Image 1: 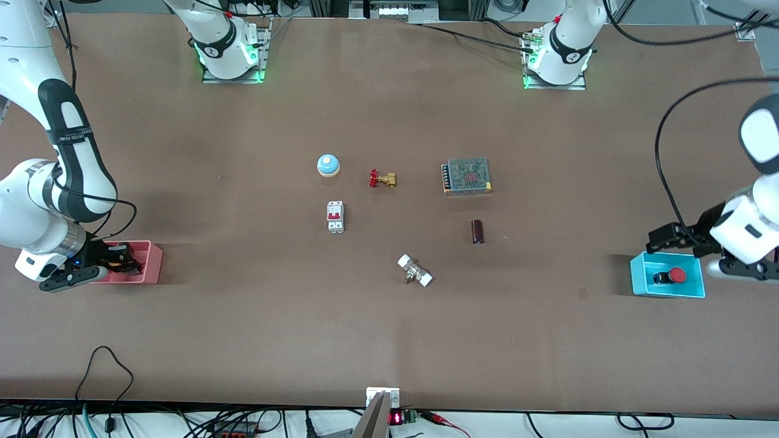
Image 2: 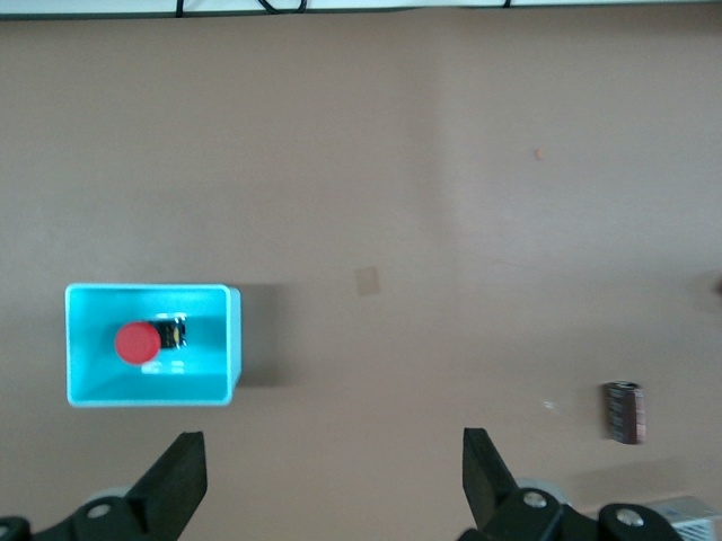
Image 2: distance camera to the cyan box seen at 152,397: 405 mm
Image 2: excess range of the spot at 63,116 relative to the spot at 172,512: 321 mm
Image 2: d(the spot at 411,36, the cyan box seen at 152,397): 447 mm
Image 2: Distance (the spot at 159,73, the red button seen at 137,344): 279 mm
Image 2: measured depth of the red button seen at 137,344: 376 mm
